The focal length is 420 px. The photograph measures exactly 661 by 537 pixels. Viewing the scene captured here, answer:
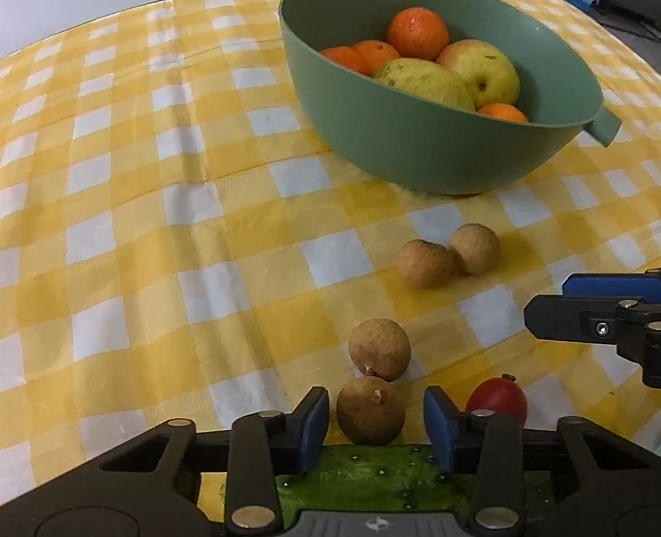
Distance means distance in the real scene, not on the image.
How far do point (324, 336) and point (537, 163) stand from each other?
0.145 metres

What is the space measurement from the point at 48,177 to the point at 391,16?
266 millimetres

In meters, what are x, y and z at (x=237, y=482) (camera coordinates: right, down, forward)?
(-0.019, 0.040, 0.070)

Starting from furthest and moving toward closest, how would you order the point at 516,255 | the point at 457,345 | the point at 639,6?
the point at 639,6
the point at 516,255
the point at 457,345

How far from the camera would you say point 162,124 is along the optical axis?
25.0 cm

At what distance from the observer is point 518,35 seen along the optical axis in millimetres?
253

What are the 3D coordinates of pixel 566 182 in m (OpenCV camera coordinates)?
(0.167, -0.065, 0.258)

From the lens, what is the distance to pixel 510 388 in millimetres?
152

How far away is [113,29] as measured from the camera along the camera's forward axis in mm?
329

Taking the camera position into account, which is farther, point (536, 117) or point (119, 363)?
point (536, 117)

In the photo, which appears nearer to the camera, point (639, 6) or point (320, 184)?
point (320, 184)

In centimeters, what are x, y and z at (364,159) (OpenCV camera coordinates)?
(1.7, -5.6, 20.9)

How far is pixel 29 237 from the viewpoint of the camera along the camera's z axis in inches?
7.74

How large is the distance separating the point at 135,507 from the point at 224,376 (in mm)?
112

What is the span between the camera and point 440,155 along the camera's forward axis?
183 millimetres

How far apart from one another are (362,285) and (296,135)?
0.365 feet

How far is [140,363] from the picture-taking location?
0.168 m

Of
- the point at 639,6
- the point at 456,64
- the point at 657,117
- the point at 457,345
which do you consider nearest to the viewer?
the point at 457,345

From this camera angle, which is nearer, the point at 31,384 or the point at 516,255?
the point at 31,384

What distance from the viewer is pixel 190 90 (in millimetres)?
271

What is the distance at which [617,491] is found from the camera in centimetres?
5.3

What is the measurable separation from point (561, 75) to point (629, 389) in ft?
0.688

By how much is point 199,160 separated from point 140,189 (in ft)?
0.128
